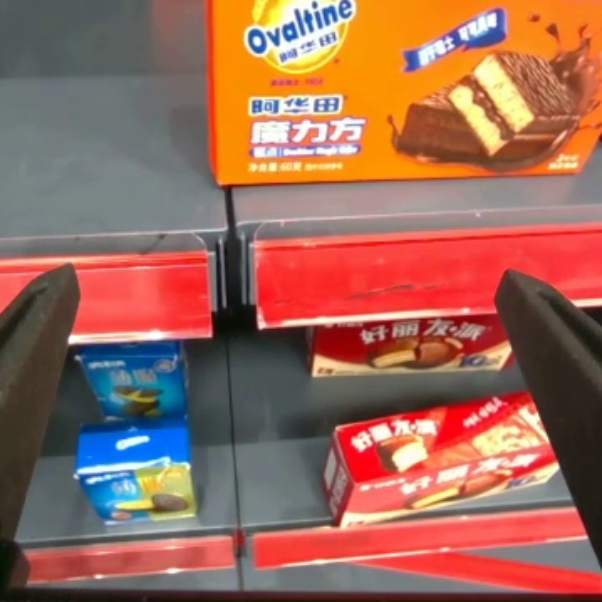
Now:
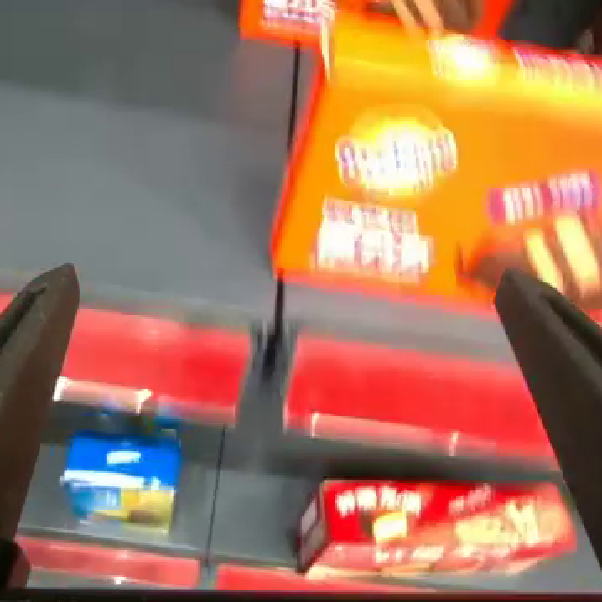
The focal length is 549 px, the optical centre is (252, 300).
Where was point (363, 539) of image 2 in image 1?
[386, 473]
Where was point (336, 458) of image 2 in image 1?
[343, 406]
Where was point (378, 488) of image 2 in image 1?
[390, 423]
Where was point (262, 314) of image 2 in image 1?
[215, 230]
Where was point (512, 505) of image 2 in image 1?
[524, 410]
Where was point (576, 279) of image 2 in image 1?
[511, 127]
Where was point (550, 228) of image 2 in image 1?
[473, 80]
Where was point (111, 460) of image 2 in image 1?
[120, 447]
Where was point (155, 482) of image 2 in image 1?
[166, 461]
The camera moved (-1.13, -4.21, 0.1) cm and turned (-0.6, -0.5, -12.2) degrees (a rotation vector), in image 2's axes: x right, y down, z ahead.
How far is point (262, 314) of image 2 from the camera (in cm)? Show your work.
Match in image 1: (215, 230)
Lens distortion: small
With the camera's turn undone = (215, 230) rotated by (0.6, 0.5, 12.2) degrees = (236, 218)
Shift in y = 218 - 314 = -96 px
Pixels from centre = 218 - 300 = -82 px
Depth = (focal length · move down - pixels from centre · move ahead) / shift = (549 · (-4.21) - (-82) · 0.1) / (-96) = (-2311.29 - (-8.2)) / (-96) = -2303.09 / (-96) = 24.0 cm
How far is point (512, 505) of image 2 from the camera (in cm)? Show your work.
Match in image 1: (524, 410)
Lens distortion: small
With the camera's turn undone = (524, 410) rotated by (0.6, 0.5, 12.2) degrees = (500, 460)
Shift in y = 460 - 505 = -45 px
Pixels from centre = 460 - 300 = 160 px
Depth = (focal length · move down - pixels from centre · move ahead) / shift = (549 · (-4.21) - 160 · 0.1) / (-45) = (-2311.29 - 16) / (-45) = -2327.29 / (-45) = 51.7 cm
